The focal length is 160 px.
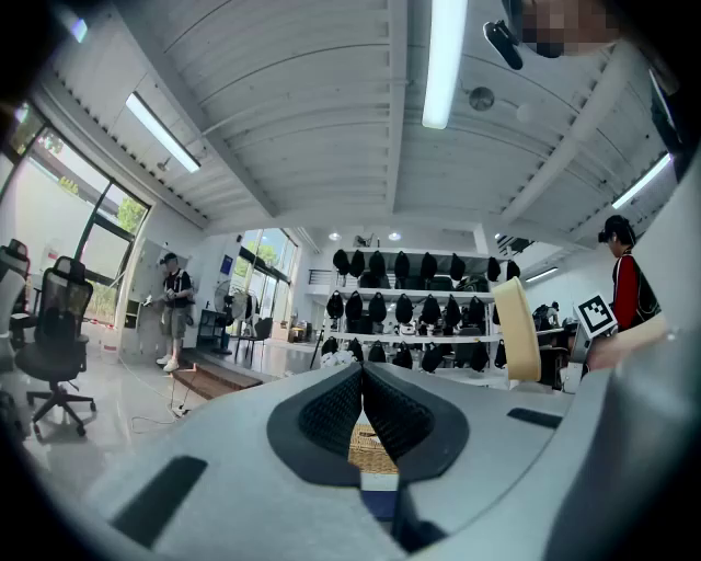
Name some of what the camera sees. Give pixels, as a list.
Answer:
- container [517, 330]

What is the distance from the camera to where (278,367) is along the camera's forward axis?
235.5cm

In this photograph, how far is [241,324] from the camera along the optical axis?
13.349 ft

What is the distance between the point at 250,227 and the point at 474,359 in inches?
147.74

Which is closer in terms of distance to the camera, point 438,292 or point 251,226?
point 438,292

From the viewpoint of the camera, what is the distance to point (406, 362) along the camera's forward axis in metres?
1.26

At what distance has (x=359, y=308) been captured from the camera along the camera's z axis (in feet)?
4.64

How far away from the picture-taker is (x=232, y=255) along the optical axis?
368.5cm

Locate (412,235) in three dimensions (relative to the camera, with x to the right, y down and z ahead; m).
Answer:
(1.965, -1.585, 5.508)

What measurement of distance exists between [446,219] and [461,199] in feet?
1.23

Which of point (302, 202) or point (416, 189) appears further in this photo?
point (302, 202)

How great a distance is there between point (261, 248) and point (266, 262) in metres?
0.55

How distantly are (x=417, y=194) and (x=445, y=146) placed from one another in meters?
0.78

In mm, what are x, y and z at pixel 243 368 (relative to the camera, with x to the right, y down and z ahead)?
(-1635, 1289, 1975)

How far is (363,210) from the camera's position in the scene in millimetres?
2368

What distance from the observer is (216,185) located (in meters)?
1.92

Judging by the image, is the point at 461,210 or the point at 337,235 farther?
the point at 337,235

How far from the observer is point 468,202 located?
2.06 metres
